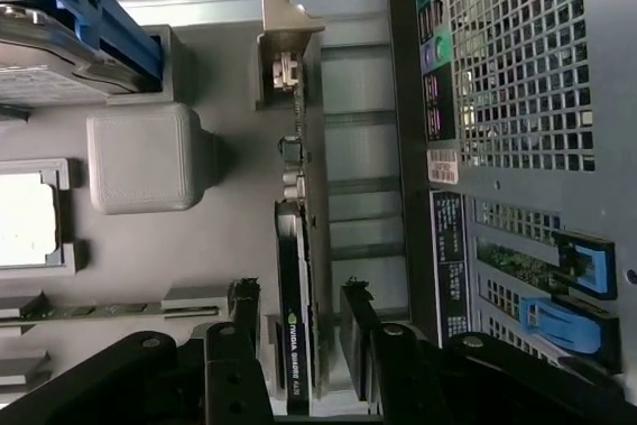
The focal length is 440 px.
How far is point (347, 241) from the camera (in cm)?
26.4
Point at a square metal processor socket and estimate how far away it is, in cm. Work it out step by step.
Pixel: (17, 240)
Endpoints: (19, 162), (25, 277)
Span in pixels = √((25 − 19)² + (277 − 162)²) = 115 px
Physical span ≈ 6.4 cm
Distance from the camera = focal length × physical span ÷ span in pixels = 440 × 6.4 ÷ 115 = 24.5 cm
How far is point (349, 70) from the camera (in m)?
0.261
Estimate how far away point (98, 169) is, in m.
0.116
